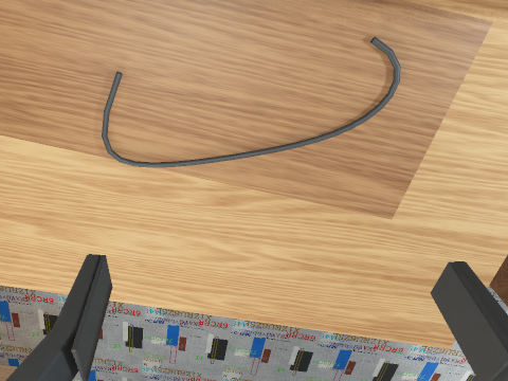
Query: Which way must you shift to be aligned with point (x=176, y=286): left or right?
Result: left
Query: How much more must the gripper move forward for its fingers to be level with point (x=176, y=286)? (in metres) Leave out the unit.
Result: 0.252
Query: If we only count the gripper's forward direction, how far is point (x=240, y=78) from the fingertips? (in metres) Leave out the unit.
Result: 0.293
